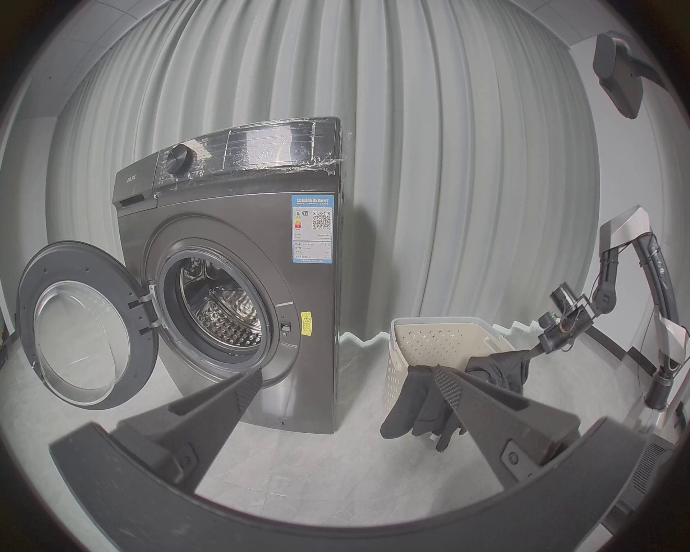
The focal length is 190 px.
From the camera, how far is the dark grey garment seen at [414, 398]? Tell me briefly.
Estimated at 37.7 centimetres.
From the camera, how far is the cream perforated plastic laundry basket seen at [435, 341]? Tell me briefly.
Estimated at 64.9 centimetres.
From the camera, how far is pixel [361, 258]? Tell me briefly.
Estimated at 87.7 centimetres.
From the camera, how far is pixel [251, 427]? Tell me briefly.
Estimated at 50.5 centimetres.
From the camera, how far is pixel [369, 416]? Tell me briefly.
Estimated at 59.3 centimetres.
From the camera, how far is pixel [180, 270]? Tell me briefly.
Estimated at 40.1 centimetres.
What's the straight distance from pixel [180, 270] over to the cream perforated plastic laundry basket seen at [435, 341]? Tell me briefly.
Just about 86.9 centimetres.
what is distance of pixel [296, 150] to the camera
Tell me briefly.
Depth: 24.2 centimetres.
